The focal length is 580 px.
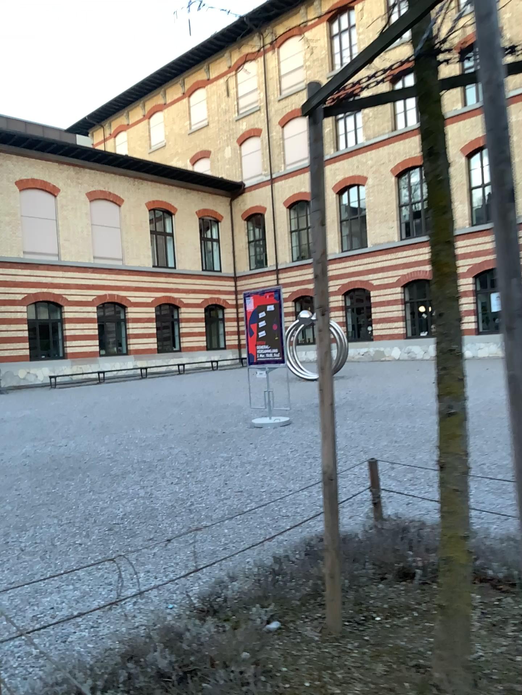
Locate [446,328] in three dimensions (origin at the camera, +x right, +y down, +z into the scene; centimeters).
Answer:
(67, -4, 208)

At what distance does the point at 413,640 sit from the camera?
2.60 metres

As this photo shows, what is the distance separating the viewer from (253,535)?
4.45 metres

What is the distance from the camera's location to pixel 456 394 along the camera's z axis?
2.06m

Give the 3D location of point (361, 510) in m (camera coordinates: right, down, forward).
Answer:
(0.73, 1.23, 4.15)

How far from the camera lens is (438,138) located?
2.14 m

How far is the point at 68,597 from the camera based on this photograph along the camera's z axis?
351 cm

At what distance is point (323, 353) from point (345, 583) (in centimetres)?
142

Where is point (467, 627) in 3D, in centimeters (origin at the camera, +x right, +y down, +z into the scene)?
(82, 113, 227)

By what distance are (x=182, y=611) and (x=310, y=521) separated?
1530 millimetres

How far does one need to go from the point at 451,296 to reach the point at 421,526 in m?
1.96

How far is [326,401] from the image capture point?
104 inches

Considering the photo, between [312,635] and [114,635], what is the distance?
38.3 inches

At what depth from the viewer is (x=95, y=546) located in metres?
4.43

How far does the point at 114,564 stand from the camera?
13.4 feet

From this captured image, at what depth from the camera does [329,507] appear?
8.98ft
